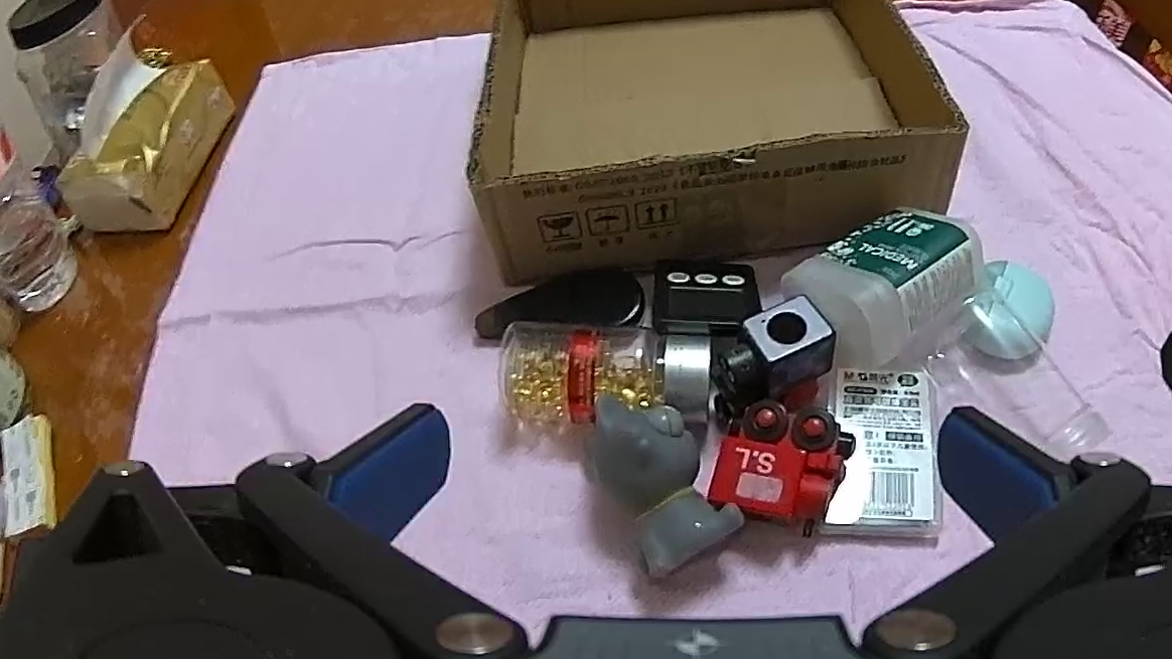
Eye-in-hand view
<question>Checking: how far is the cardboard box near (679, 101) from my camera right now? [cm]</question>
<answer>48.0 centimetres</answer>
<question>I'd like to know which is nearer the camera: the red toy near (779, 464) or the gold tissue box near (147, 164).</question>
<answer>The red toy</answer>
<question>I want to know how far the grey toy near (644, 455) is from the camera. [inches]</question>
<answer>10.8 inches</answer>
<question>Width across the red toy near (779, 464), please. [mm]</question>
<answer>52 millimetres</answer>
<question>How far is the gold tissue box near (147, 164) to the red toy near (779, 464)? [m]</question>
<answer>0.446 metres</answer>
